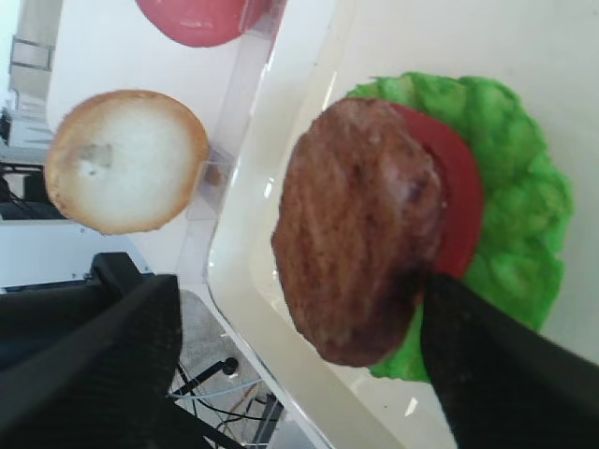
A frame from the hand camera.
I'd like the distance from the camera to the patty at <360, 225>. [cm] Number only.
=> 12.6
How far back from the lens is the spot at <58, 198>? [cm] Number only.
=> 25.9
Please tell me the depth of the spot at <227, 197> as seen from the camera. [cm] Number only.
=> 26.3
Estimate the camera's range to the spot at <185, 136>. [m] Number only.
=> 0.291
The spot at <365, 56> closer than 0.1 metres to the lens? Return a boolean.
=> False
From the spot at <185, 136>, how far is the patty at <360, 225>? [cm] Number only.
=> 19.4
